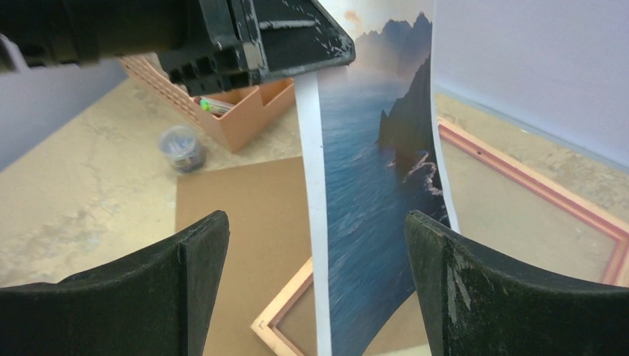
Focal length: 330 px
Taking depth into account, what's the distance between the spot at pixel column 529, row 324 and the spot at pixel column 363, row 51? They're about 19.3 cm apart.
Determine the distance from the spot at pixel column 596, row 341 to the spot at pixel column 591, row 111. The distance is about 61.4 cm.
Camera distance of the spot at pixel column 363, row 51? I'd say 21.7 cm.
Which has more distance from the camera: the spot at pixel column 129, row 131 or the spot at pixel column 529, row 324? The spot at pixel column 129, row 131, by depth.
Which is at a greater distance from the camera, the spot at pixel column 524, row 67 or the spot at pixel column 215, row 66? The spot at pixel column 524, row 67 is the more distant one.
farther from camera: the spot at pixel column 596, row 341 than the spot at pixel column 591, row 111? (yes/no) No.
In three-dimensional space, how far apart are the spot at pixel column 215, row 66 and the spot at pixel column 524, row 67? approx 55.2 cm
